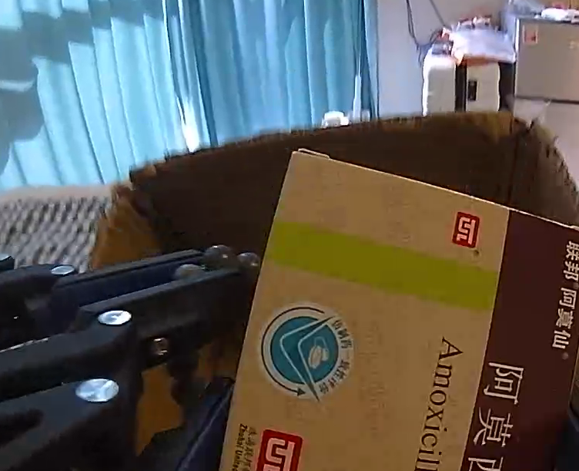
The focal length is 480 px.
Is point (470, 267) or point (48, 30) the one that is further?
point (48, 30)

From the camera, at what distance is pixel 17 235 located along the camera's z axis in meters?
0.55

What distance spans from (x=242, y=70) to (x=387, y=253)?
2.28 m

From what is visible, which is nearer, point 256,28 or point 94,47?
point 94,47

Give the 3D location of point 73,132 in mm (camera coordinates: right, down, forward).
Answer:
(-731, -339, 1450)

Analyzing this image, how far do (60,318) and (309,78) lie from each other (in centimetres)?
217.0

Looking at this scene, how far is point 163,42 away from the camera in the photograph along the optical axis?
2.06 m

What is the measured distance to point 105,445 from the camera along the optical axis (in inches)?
2.93

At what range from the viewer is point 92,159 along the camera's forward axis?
1.56 metres

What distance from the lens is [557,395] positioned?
0.09 metres

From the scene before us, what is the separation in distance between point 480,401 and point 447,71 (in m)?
1.64

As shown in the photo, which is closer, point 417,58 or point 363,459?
point 363,459

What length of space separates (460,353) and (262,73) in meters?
2.25

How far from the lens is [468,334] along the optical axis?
9.1 cm

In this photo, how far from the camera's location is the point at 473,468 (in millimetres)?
85

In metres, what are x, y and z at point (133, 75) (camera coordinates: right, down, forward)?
(-0.691, -0.674, 1.893)

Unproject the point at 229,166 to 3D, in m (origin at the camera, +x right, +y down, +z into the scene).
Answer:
(-0.030, -0.033, 0.231)

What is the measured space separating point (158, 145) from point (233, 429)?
2.20 m

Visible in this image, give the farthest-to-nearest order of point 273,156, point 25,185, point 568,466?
point 25,185
point 273,156
point 568,466

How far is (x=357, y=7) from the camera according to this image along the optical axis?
6.307ft

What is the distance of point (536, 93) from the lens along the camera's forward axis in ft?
4.87

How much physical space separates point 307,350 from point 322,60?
2168mm

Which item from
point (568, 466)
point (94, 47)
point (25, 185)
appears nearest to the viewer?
point (568, 466)
